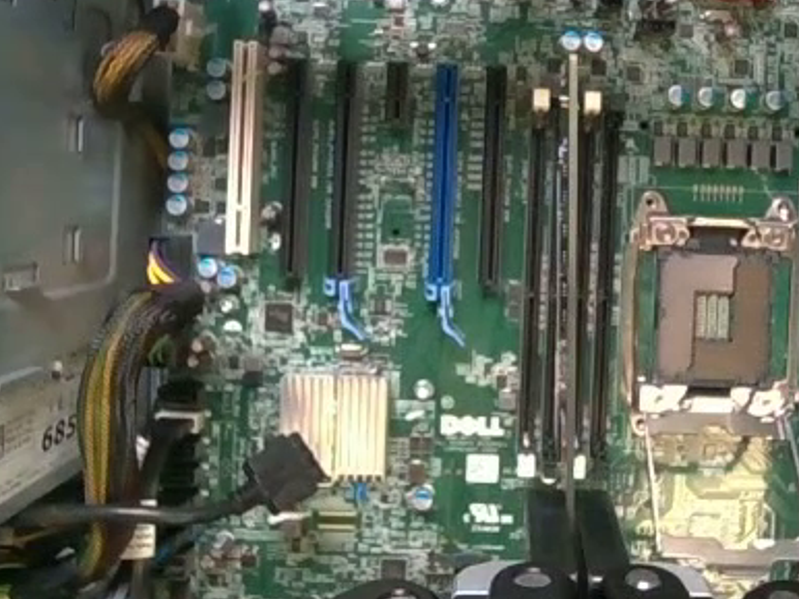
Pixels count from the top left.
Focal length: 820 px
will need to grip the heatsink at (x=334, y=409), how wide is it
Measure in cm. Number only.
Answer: 4.3
